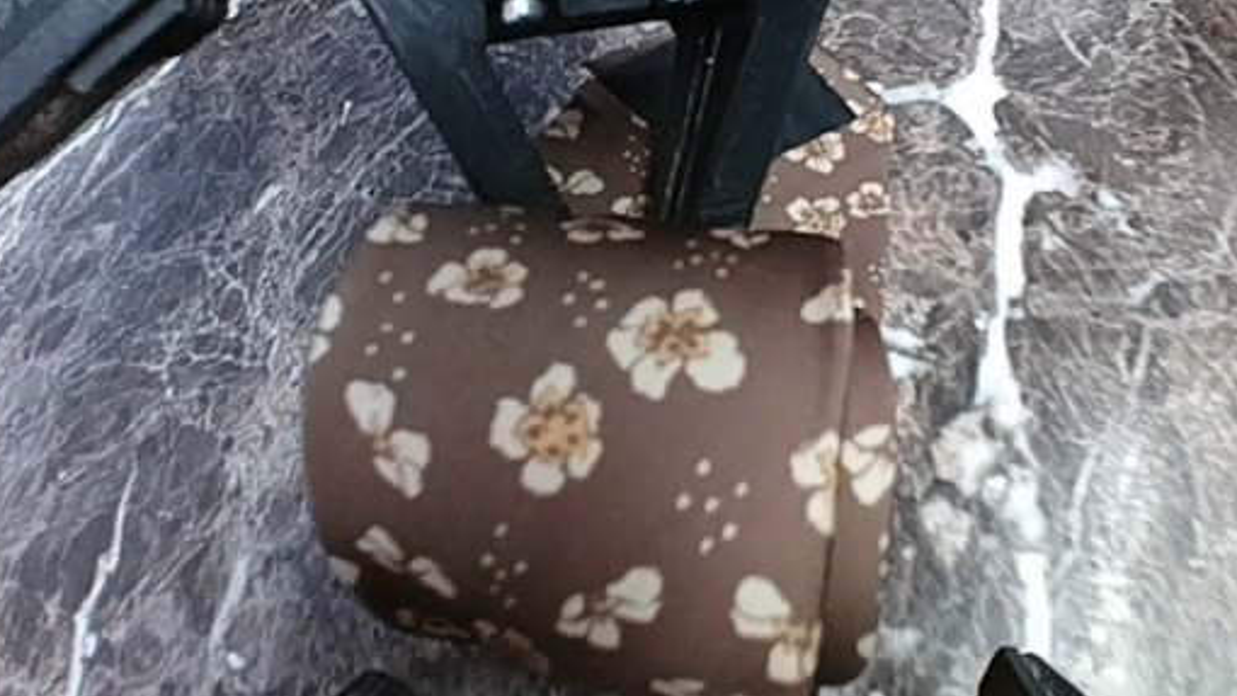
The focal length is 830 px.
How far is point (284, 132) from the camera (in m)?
0.19
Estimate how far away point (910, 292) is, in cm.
15.0
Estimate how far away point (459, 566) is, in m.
0.08
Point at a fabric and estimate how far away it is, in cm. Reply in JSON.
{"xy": [597, 437], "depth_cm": 7.6}
